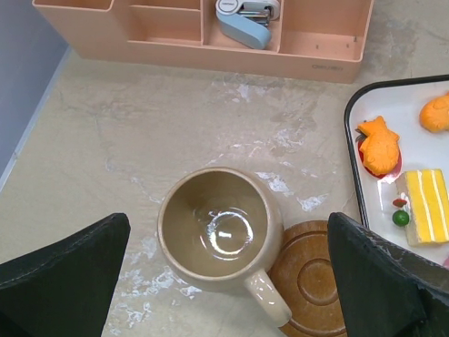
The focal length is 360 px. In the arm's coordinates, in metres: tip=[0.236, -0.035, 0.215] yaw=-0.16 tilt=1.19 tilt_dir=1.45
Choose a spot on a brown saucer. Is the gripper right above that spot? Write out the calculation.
Brown saucer: at (301, 272)
Going straight down, the gripper lands at: (253, 258)
Gap right in the picture ≈ 0.042 m
Gap up in the picture ≈ -0.011 m
Picture right, in the arm's axes = (cos(yaw), sin(yaw)) = (cos(-0.16), sin(-0.16)) = (0.987, -0.159)
Picture up, in the arm's axes = (-sin(yaw), cos(yaw)) = (0.159, 0.987)
Move = gap right × picture right + gap up × picture up = 0.042 × (0.987, -0.159) + (-0.011) × (0.159, 0.987) = (0.040, -0.018) m
New position = tip + move = (0.236, -0.035) + (0.040, -0.018) = (0.276, -0.053) m
Length of the move = √(0.040² + (-0.018)²) = 0.044 m
Lined up (within 0.02 m)? 0.044 ≥ 0.02, so no
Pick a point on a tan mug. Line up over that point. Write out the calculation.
Tan mug: at (220, 227)
Going straight down, the gripper lands at: (253, 258)
Gap right in the picture ≈ -0.032 m
Gap up in the picture ≈ 0.030 m
Picture right, in the arm's axes = (cos(yaw), sin(yaw)) = (cos(-0.16), sin(-0.16)) = (0.987, -0.159)
Picture up, in the arm's axes = (-sin(yaw), cos(yaw)) = (0.159, 0.987)
Move = gap right × picture right + gap up × picture up = -0.032 × (0.987, -0.159) + 0.030 × (0.159, 0.987) = (-0.027, 0.035) m
New position = tip + move = (0.236, -0.035) + (-0.027, 0.035) = (0.209, 0.000) m
Length of the move = √((-0.027)² + 0.035²) = 0.044 m
Lined up already (within 0.02 m)? 0.044 ≥ 0.02, so no
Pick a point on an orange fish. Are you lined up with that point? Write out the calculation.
Orange fish: at (444, 112)
Going straight down, the gripper lands at: (253, 258)
Gap right in the picture ≈ 0.188 m
Gap up in the picture ≈ 0.136 m
Picture right, in the arm's axes = (cos(yaw), sin(yaw)) = (cos(-0.16), sin(-0.16)) = (0.987, -0.159)
Picture up, in the arm's axes = (-sin(yaw), cos(yaw)) = (0.159, 0.987)
Move = gap right × picture right + gap up × picture up = 0.188 × (0.987, -0.159) + 0.136 × (0.159, 0.987) = (0.207, 0.104) m
New position = tip + move = (0.236, -0.035) + (0.207, 0.104) = (0.443, 0.069) m
Length of the move = √(0.207² + 0.104²) = 0.232 m
Lined up (within 0.02 m)? 0.232 ≥ 0.02, so no
